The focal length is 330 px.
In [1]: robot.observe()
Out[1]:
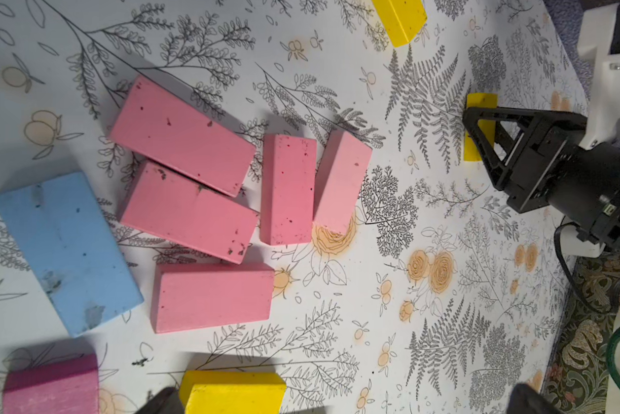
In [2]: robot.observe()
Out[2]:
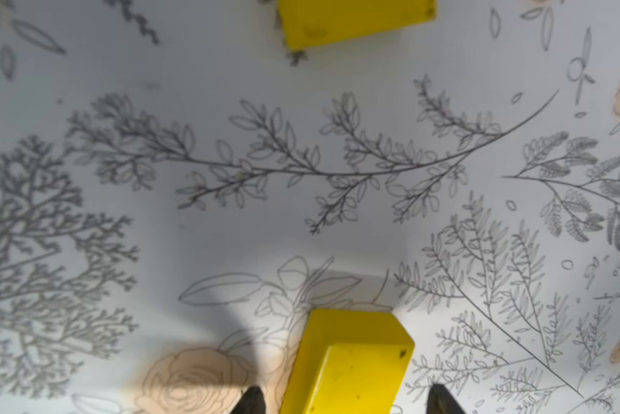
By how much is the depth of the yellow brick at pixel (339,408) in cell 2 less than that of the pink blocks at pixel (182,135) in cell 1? 6.2 cm.
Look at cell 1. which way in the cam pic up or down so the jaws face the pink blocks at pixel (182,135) Up.
